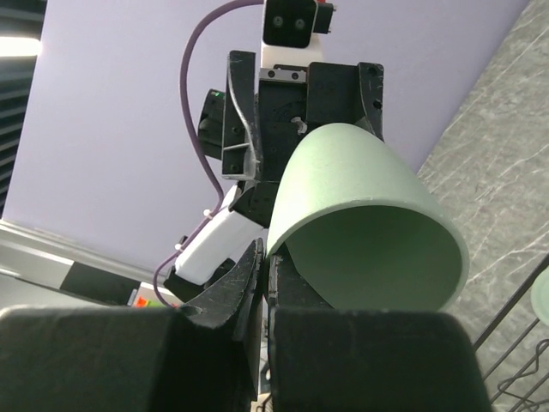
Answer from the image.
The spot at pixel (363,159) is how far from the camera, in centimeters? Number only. 14.2
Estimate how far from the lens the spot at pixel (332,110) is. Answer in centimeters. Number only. 27.9
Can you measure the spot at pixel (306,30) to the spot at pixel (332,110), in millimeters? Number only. 69
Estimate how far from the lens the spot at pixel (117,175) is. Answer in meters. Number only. 0.785
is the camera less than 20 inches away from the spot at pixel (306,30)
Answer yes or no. yes
